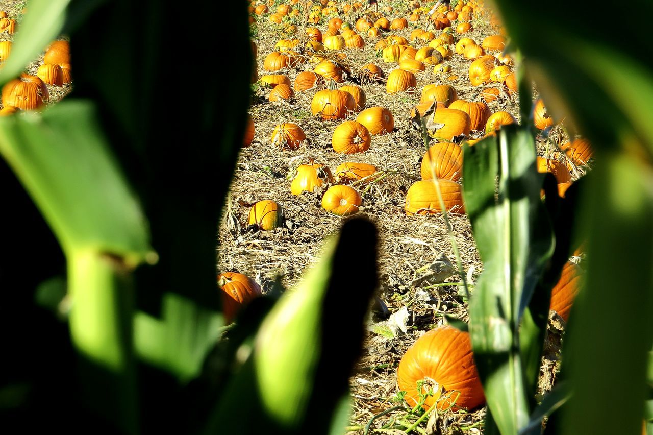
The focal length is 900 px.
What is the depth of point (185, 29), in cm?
193.9
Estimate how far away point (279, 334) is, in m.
1.864
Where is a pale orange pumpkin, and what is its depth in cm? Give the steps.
Location: (342, 200)
Edge pixels: (322, 198), (361, 201)
Apparent size = sqrt((361 - 322)^2 + (201 - 198)^2) = 39 px
True size ≈ 21.4 cm
Depth = focal length * true size / apparent size = 900 * 21.4 / 39 = 493.8 cm
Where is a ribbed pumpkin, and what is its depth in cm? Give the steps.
Location: (441, 370)
Edge pixels: (410, 346), (483, 402)
Apparent size = sqrt((483 - 410)^2 + (402 - 346)^2) = 92 px
True size ≈ 35.0 cm
Depth = focal length * true size / apparent size = 900 * 35.0 / 92 = 342.4 cm
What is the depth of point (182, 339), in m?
1.987
